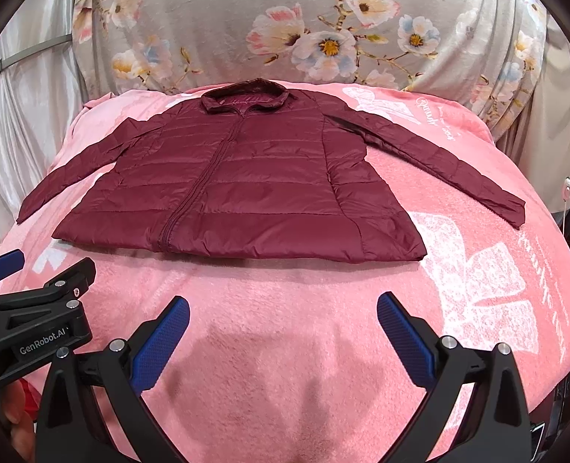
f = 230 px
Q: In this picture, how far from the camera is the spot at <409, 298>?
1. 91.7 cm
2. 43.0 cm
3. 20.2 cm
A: 3. 20.2 cm
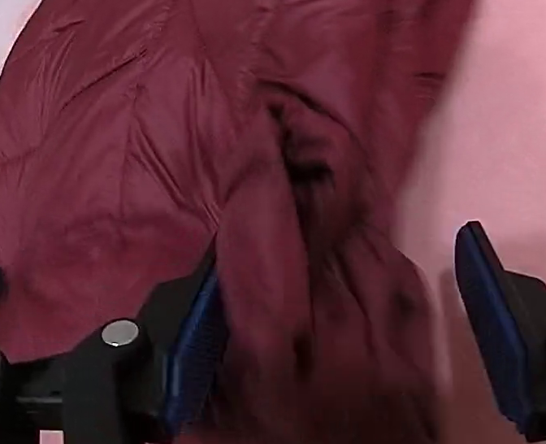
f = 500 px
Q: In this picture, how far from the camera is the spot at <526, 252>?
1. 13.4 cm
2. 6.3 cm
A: 1. 13.4 cm
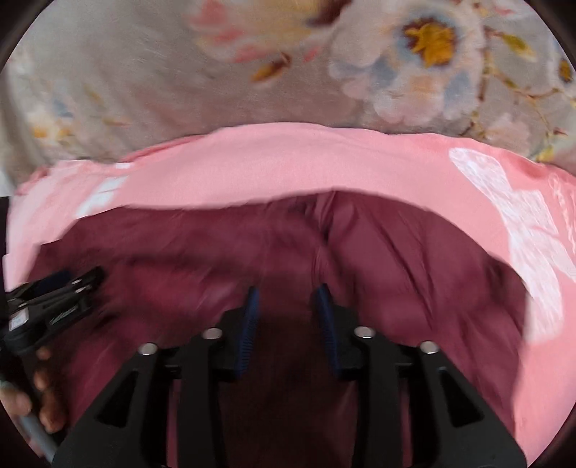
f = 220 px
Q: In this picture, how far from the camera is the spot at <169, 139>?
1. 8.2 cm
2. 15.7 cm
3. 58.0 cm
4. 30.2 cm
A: 4. 30.2 cm
